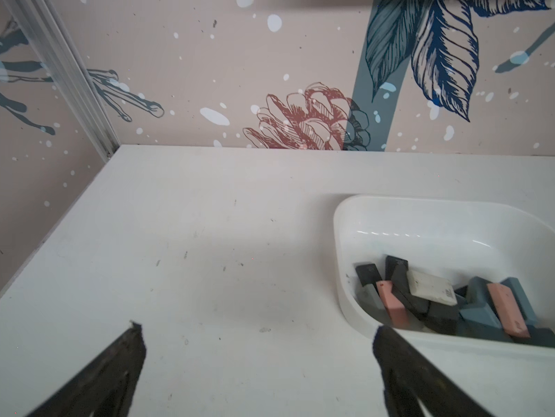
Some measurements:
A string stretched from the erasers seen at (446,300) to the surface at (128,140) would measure 25.7 in.
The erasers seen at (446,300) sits 10.4 in from the camera.
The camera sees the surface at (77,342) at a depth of 10.2 in.
